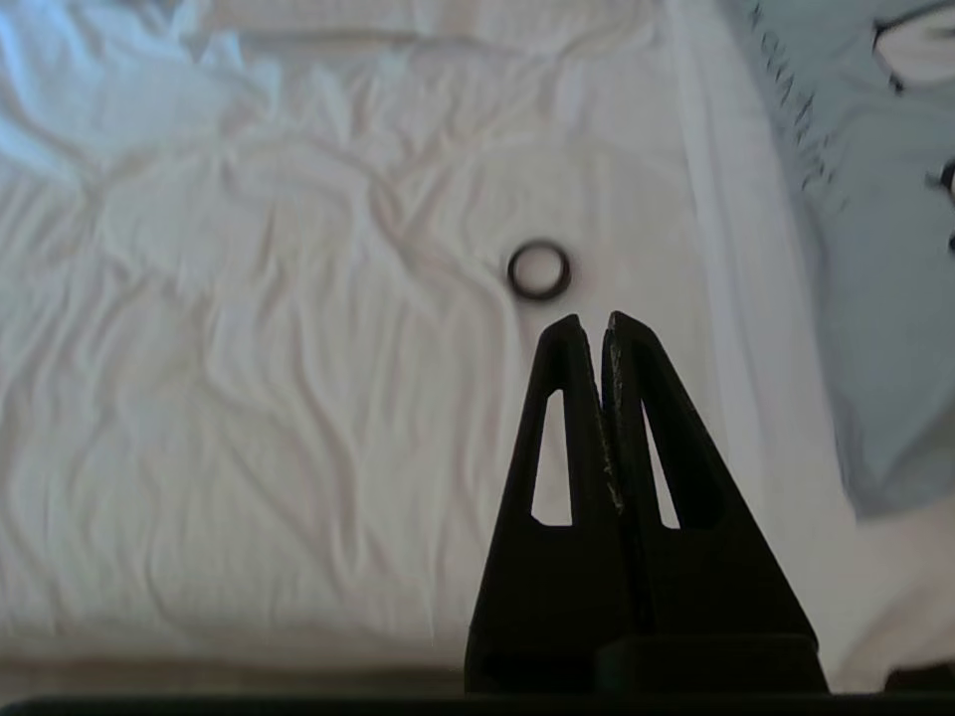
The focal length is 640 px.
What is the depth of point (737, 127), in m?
0.547
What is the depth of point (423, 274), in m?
0.579
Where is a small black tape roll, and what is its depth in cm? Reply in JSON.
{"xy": [539, 245], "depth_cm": 57.2}
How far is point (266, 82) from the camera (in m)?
0.685
